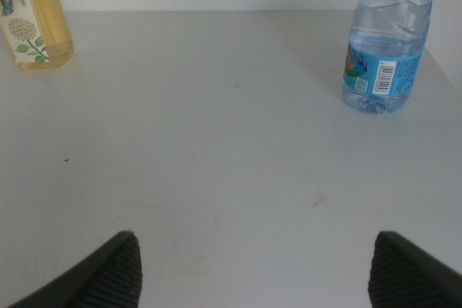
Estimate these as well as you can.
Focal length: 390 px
fingers to the tea bottle at (39, 36) forward along the approach axis (centimetres): 33.3
Wrist camera up/down from the tool axis toward the tea bottle at (39, 36): up
side offset from the jaws to the tea bottle at (39, 36) (centimetres; use signs: + is right): -22.0
